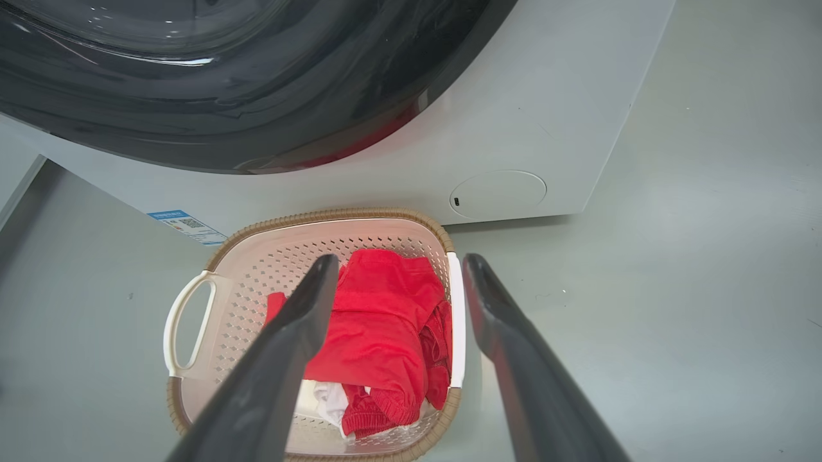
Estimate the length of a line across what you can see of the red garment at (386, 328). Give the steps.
True size ≈ 17.3 cm
Endpoints: (365, 435), (401, 257)
Size in the image = sqrt((401 - 365)^2 + (435 - 257)^2) = 182 px
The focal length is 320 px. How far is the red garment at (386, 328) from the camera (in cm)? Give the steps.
Distance from the camera = focal length * true size / size in the image = 320 * 17.3 / 182 = 30.4 cm
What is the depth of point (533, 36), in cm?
22.6
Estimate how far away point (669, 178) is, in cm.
40.3
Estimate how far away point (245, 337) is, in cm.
38.1
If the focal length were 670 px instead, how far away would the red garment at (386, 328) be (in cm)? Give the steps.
Distance from the camera = focal length * true size / size in the image = 670 * 17.3 / 182 = 63.7 cm
